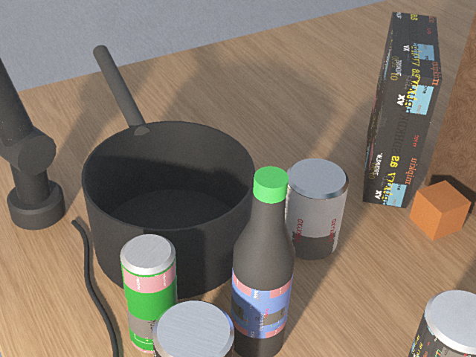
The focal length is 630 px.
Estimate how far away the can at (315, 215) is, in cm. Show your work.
Actual size ≈ 12.5 cm
Edge pixels: (314, 260), (318, 159)
Size in the image = √((318 - 314)² + (260 - 159)²) = 101 px
Distance = focal length × actual size / size in the image = 630 × 12.5 / 101 = 78.0 cm
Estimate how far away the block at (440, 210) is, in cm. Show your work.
Actual size ≈ 7.8 cm
Edge pixels: (418, 189), (460, 229)
Size in the image = √((460 - 418)² + (229 - 189)²) = 58 px
Distance = focal length × actual size / size in the image = 630 × 7.8 / 58 = 84.7 cm
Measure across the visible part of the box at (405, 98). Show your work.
Actual size ≈ 26.3 cm
Edge pixels: (384, 204), (423, 15)
Size in the image = √((423 - 384)² + (204 - 15)²) = 193 px
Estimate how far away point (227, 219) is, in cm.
68.2
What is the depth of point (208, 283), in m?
0.733
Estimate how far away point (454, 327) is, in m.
0.581
